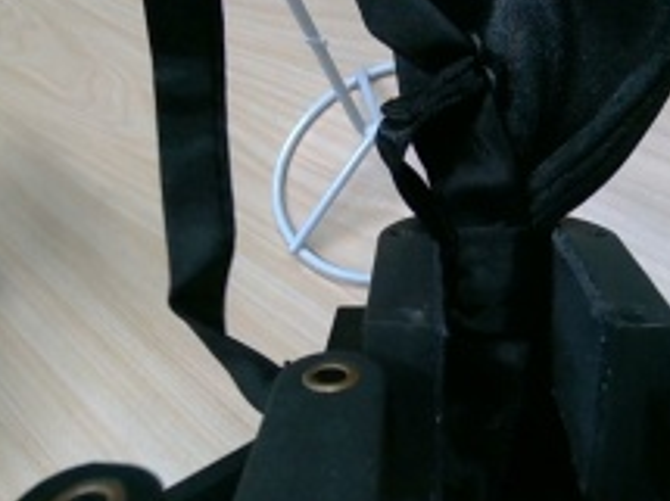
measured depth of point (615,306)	7.5cm
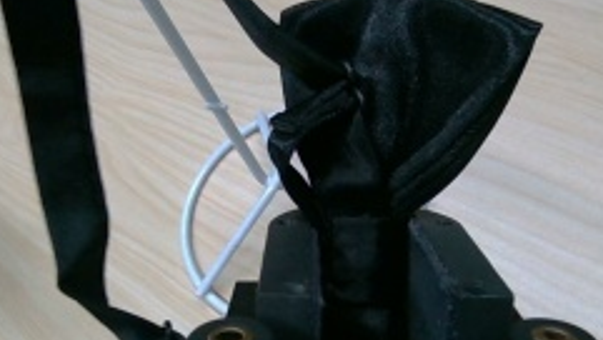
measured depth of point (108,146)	36.5cm
